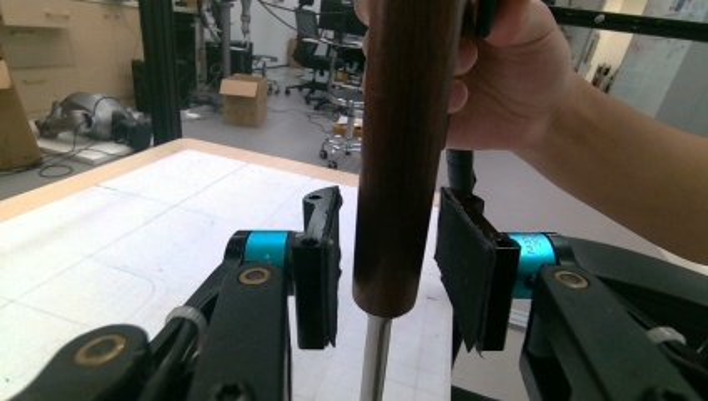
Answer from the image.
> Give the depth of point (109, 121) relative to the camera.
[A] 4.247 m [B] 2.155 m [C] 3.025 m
B
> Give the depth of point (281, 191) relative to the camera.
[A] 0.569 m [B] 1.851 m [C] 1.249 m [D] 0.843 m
A
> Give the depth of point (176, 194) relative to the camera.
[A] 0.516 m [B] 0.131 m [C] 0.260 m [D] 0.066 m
A
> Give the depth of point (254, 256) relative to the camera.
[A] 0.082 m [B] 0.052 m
A
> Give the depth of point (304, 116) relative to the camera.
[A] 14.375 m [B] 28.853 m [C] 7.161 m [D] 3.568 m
D
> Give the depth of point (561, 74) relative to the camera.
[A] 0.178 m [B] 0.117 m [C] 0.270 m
A
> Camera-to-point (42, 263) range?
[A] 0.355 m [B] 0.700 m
A
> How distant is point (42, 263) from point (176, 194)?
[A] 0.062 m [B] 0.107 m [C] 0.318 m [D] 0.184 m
D
